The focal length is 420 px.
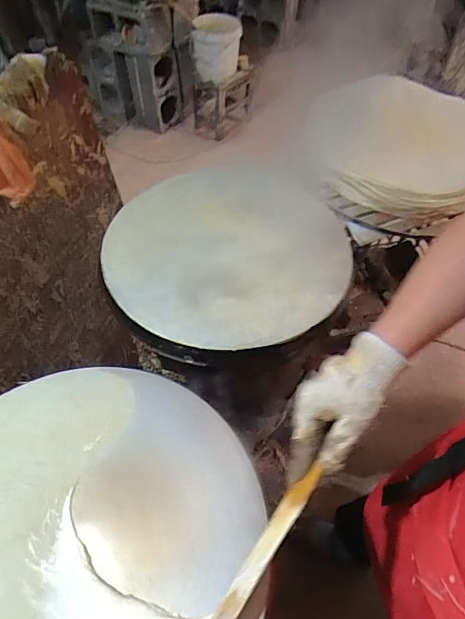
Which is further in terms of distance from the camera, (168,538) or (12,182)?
(12,182)

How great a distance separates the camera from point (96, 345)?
1103mm

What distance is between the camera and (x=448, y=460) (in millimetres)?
490

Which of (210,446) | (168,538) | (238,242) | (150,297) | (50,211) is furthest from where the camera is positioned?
(50,211)

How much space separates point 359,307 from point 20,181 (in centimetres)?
87.2

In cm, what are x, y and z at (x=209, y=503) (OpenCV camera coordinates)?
(-2.4, 20.4, 44.2)

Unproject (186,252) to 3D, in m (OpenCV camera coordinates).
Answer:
(-0.069, -0.086, 0.630)

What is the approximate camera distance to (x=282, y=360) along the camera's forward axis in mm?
633

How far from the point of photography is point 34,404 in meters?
0.49

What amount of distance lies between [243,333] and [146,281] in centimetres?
16.3

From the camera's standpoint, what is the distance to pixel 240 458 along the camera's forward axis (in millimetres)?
461

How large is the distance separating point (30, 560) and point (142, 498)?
0.372 ft

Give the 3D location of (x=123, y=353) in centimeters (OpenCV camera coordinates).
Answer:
(-34.9, 14.2, 135.0)

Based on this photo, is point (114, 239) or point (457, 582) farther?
point (114, 239)

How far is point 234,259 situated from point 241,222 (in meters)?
0.10

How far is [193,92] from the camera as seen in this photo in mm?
2515

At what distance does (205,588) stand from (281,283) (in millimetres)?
384

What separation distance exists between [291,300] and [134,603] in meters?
0.39

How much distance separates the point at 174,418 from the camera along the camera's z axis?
19.20 inches

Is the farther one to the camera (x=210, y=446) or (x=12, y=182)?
(x=12, y=182)

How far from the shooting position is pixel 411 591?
0.60 m

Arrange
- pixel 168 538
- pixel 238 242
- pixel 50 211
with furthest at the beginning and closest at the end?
pixel 50 211 > pixel 238 242 > pixel 168 538

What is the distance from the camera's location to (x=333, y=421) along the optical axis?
42.8cm
